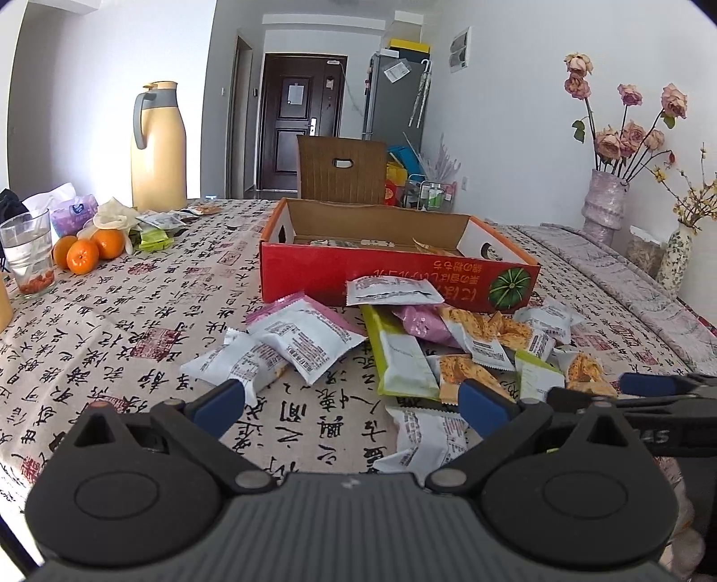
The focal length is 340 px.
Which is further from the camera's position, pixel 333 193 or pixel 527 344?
pixel 333 193

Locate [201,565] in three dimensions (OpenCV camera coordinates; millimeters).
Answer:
(-22, 39, 34)

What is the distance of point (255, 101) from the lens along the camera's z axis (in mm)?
3802

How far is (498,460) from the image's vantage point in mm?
64

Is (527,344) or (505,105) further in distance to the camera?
(505,105)

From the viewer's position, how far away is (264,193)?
433.0 centimetres

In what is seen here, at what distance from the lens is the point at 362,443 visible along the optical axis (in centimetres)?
20.6

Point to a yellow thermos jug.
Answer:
(157,147)

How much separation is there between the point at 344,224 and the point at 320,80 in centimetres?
457.0

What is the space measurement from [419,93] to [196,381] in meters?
3.271

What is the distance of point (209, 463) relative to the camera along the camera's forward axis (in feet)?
0.203

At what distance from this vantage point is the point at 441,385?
228 millimetres

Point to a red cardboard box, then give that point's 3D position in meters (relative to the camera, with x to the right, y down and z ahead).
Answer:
[313,270], at (-0.039, -0.029, 0.336)

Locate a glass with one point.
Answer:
(29, 255)

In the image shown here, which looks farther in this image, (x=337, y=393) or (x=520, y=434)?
(x=337, y=393)

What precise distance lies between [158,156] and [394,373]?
0.674 meters

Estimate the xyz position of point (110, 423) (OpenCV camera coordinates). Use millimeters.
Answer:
(-65, 33, 68)

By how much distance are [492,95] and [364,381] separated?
6.353ft

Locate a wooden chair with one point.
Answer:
(340, 170)

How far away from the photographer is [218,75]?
2.404 meters

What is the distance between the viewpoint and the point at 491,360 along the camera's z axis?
0.260 m
